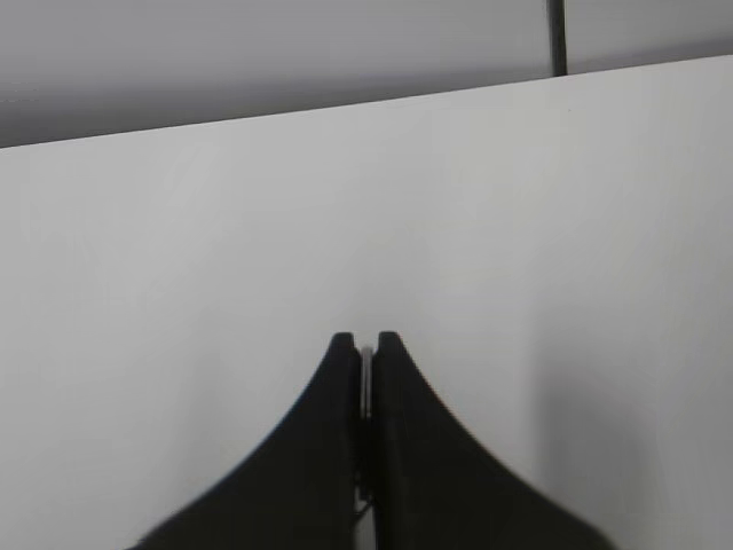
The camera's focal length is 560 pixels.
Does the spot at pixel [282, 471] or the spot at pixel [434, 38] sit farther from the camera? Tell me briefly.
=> I think the spot at pixel [434, 38].
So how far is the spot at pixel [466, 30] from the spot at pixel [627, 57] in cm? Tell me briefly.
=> ~7.6 cm
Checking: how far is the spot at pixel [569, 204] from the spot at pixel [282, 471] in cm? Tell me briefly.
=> Somewhere around 20.7 cm.
